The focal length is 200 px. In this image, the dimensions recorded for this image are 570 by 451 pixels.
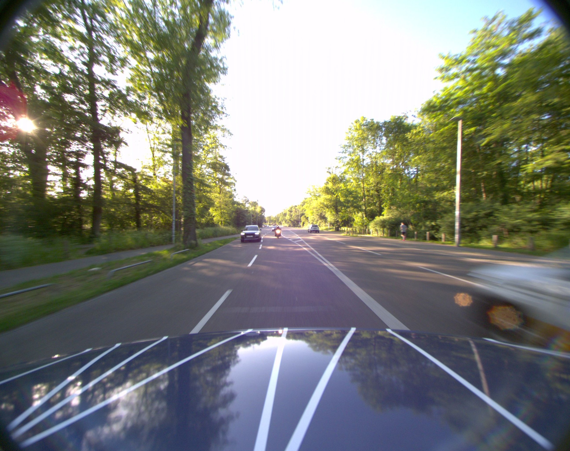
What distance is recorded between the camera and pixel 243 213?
44413 millimetres

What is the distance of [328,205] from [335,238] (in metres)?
23.9

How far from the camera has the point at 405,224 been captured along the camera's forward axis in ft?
62.0

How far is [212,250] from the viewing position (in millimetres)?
13373

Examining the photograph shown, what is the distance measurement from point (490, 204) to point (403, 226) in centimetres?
613

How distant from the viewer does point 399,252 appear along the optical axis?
1154 cm

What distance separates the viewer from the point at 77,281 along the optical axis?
19.8ft

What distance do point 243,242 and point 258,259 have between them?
394 inches

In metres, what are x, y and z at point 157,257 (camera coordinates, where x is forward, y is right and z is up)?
(9.99, -6.42, -1.47)

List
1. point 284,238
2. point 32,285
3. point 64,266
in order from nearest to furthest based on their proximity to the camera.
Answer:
point 32,285 < point 64,266 < point 284,238

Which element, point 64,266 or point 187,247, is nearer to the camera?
point 64,266

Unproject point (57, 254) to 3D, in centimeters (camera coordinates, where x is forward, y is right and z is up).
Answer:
(842, -963, -113)

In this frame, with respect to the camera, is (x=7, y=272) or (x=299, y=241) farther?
(x=299, y=241)

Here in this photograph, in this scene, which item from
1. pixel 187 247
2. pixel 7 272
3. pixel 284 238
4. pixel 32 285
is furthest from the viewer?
pixel 284 238

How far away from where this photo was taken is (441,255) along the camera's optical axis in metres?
10.5

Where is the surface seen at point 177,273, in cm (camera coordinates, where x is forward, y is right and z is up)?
(759, -412, -174)

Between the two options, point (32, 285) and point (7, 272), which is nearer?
point (32, 285)

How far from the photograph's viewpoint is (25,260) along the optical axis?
24.6ft

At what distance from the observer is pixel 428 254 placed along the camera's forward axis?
10724 mm

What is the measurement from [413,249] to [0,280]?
18.5 metres

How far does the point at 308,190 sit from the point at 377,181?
44873 millimetres

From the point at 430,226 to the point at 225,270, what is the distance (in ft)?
58.2

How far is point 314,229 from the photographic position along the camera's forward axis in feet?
121
